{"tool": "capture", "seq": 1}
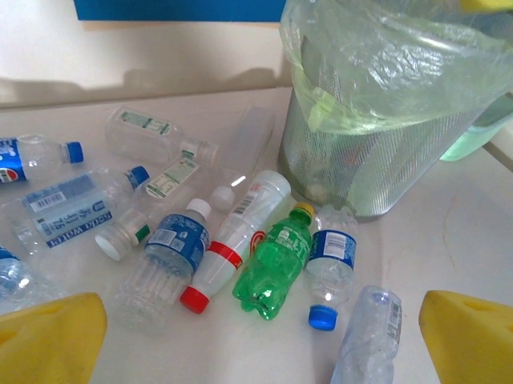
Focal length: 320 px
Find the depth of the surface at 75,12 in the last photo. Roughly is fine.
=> About 48 cm
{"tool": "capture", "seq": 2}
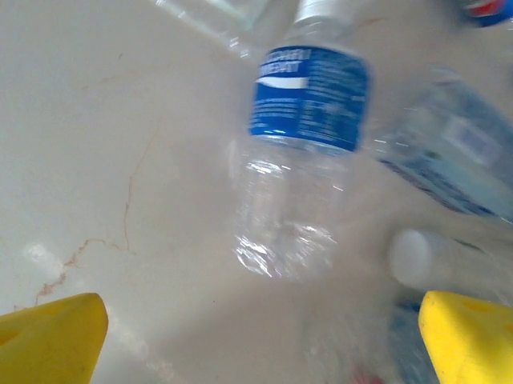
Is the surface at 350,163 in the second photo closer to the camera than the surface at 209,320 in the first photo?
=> Yes
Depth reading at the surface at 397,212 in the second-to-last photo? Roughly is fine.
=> About 51 cm
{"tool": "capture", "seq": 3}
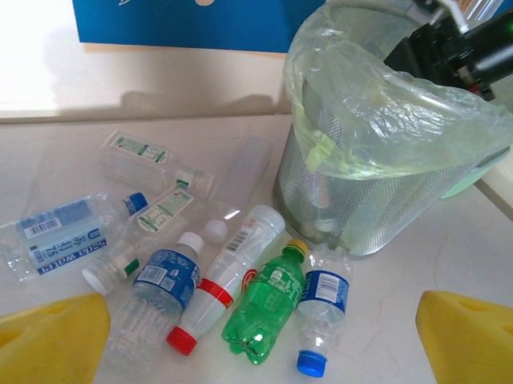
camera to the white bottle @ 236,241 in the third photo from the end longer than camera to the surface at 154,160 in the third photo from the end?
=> No
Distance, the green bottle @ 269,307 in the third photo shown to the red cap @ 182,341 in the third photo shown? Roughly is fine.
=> About 10 cm
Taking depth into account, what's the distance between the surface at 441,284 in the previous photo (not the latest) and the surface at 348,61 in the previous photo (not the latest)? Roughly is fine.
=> About 16 cm
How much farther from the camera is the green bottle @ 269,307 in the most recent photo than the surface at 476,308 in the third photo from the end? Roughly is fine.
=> 27 cm
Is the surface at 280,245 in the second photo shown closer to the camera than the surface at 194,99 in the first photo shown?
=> Yes
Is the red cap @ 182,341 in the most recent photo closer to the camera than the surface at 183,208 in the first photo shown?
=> Yes
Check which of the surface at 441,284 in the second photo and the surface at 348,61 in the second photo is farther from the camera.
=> The surface at 441,284 in the second photo
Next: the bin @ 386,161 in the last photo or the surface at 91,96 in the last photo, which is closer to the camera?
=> The bin @ 386,161 in the last photo
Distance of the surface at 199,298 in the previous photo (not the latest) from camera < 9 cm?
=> No
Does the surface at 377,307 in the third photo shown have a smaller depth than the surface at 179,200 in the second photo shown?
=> No
